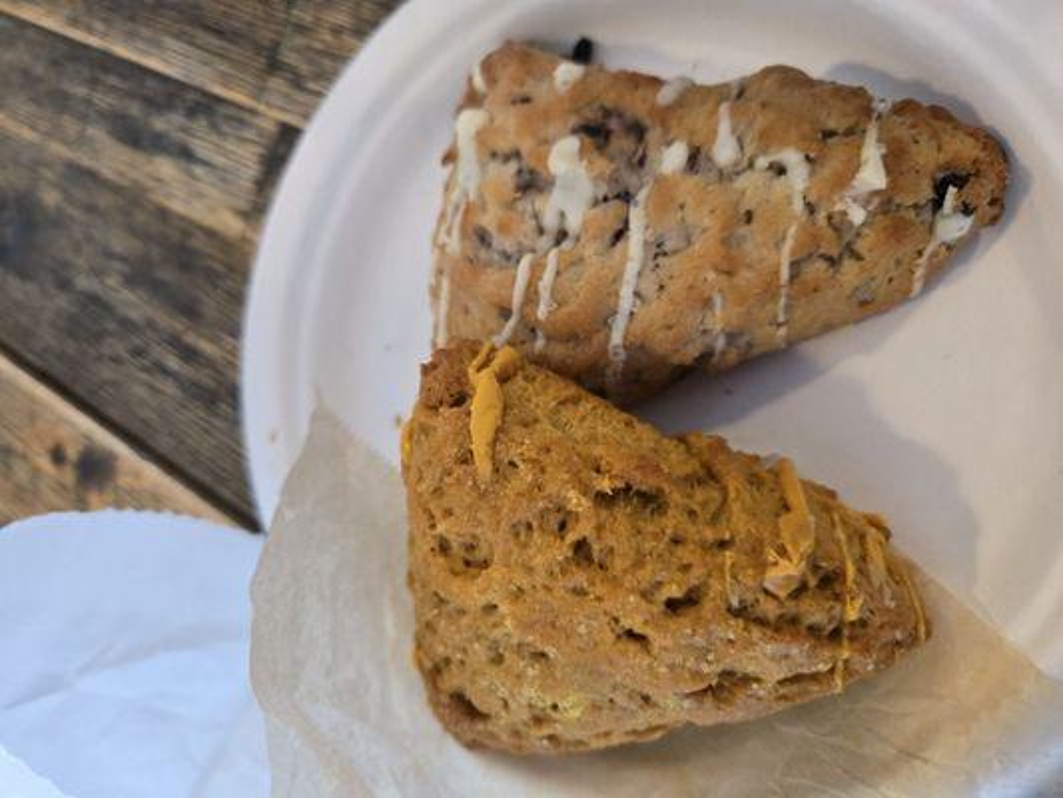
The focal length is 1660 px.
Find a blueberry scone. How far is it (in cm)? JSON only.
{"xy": [689, 212], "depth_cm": 33.3}
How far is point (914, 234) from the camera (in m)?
0.327
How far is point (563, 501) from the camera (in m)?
0.317
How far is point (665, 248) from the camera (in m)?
0.336
